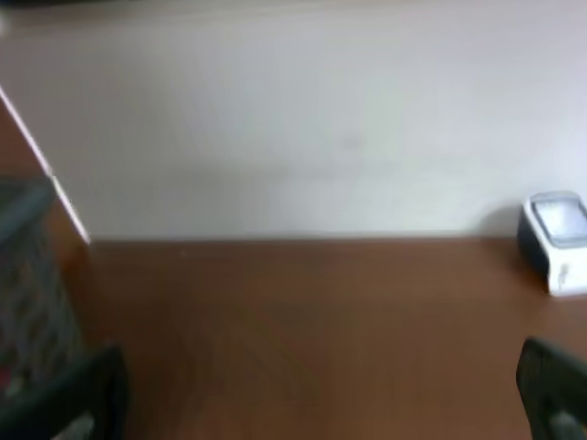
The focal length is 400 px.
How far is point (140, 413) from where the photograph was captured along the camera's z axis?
45.6 centimetres

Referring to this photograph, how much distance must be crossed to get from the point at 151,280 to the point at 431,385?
0.452 meters

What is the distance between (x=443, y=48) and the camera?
49.3cm

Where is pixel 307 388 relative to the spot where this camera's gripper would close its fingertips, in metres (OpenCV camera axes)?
(0.010, 0.157, 0.355)

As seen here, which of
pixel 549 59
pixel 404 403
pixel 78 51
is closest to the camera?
pixel 404 403

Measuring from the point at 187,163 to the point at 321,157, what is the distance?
217 mm

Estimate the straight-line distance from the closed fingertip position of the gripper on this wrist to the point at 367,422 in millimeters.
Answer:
366

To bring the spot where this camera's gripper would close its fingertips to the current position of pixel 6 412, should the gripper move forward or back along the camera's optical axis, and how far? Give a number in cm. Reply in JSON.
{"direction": "back", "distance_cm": 2.4}

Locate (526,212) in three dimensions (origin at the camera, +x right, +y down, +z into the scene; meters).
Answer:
(0.329, -0.011, 0.533)

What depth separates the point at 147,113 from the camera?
0.617 metres

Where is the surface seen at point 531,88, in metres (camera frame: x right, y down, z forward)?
(0.315, -0.174, 0.499)

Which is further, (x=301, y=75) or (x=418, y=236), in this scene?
(x=418, y=236)

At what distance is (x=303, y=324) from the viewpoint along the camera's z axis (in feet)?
1.745

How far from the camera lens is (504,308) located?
50.1cm

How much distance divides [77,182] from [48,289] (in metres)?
0.445

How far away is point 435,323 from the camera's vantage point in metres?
0.498

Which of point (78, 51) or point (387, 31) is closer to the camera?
point (387, 31)

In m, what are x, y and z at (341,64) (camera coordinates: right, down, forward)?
(0.065, -0.208, 0.527)

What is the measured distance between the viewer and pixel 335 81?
21.29 inches

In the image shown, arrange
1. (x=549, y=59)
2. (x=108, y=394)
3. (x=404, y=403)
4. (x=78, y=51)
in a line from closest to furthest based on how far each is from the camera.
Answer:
(x=108, y=394), (x=404, y=403), (x=549, y=59), (x=78, y=51)

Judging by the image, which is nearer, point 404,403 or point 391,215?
point 404,403

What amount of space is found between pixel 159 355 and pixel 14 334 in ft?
0.827

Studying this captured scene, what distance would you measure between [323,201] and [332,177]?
46 mm

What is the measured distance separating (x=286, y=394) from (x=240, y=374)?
0.214 feet

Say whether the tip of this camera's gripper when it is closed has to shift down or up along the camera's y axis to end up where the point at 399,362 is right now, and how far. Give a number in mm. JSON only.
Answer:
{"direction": "down", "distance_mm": 135}

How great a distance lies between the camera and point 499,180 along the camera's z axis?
0.580 meters

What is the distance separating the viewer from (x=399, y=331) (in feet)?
1.627
